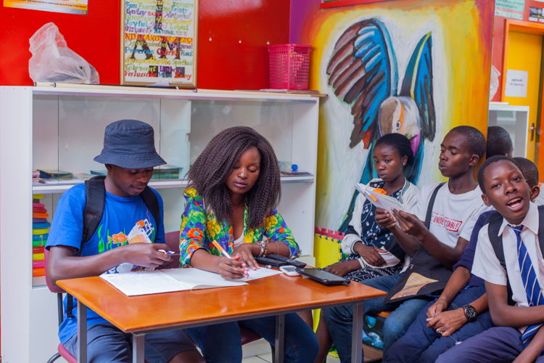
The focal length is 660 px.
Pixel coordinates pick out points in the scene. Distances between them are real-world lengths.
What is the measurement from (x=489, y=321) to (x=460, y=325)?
5.2 inches

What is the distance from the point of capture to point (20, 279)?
3.69m

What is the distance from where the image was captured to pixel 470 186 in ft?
11.8

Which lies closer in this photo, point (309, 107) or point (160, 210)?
point (160, 210)

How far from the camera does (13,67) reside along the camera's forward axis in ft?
12.8

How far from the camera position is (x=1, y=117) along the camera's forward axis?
3799mm

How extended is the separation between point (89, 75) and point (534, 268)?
2.63 m

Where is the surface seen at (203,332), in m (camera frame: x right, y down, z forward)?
(-0.29, 0.65, 2.84)

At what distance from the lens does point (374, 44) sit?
4.41 metres

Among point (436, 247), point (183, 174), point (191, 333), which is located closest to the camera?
point (191, 333)

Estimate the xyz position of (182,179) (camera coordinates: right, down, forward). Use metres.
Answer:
(-0.58, -0.01, 4.25)

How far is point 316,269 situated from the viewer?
2.80 metres

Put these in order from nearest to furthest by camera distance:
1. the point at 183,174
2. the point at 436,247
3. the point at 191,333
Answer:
1. the point at 191,333
2. the point at 436,247
3. the point at 183,174

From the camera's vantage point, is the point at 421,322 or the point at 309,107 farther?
the point at 309,107

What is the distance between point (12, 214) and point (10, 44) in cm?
100

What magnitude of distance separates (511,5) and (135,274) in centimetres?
261

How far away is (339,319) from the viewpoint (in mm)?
3590

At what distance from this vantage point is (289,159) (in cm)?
486

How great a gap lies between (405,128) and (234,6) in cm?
155

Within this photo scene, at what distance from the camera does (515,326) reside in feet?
9.35

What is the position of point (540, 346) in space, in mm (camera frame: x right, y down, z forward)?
(1101, 678, 2717)

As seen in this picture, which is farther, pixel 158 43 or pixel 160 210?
pixel 158 43

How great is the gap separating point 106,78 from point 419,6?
2.03 metres
